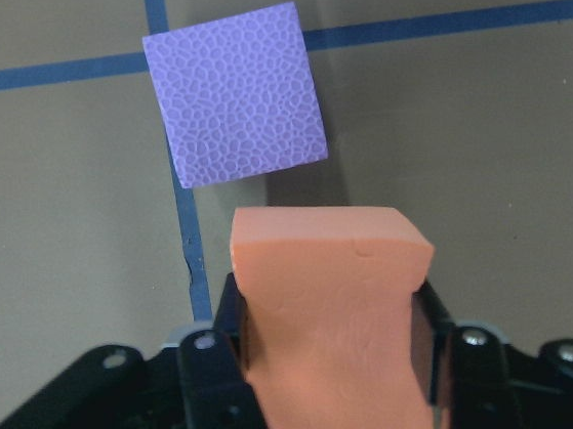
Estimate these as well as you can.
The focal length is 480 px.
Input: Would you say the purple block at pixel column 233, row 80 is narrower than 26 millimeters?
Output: no
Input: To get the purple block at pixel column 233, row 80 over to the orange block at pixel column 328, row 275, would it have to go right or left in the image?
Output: right
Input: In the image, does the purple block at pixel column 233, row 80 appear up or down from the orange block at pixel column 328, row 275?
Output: up
